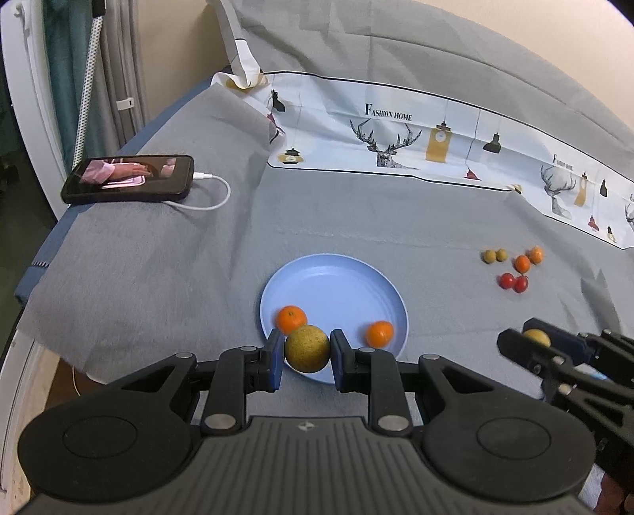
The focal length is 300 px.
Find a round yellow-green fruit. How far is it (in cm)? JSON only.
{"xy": [489, 254], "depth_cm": 51.2}
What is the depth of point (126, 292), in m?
0.22
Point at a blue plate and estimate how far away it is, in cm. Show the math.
Pixel: (340, 292)
Edge pixels: (264, 289), (406, 311)
Apparent span = sqrt((406 - 264)^2 + (311 - 289)^2) = 144 px
Physical span ≈ 20.0 cm
Distance = focal length * physical span / apparent span = 300 * 20.0 / 144 = 41.7 cm
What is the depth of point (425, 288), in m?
0.46
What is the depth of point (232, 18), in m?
0.45
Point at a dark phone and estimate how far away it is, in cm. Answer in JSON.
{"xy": [122, 178], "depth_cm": 27.9}
